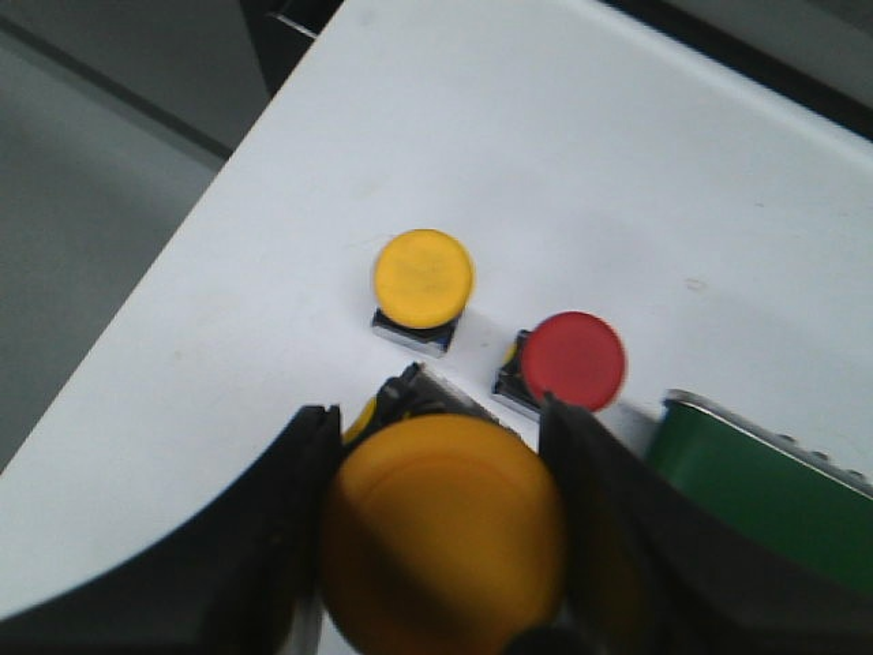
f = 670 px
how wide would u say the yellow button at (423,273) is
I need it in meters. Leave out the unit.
0.036
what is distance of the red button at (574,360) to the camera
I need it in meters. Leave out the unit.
0.243
